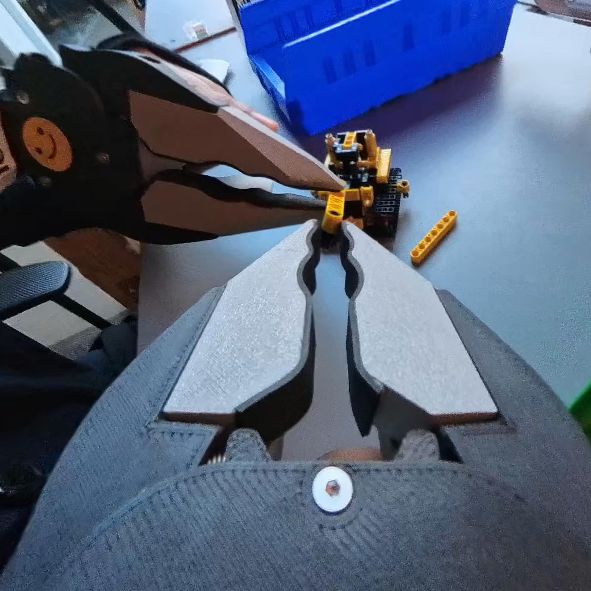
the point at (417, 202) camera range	0.275 m
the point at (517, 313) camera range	0.200 m
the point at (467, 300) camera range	0.215 m
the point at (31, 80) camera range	0.152 m
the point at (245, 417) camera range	0.069 m
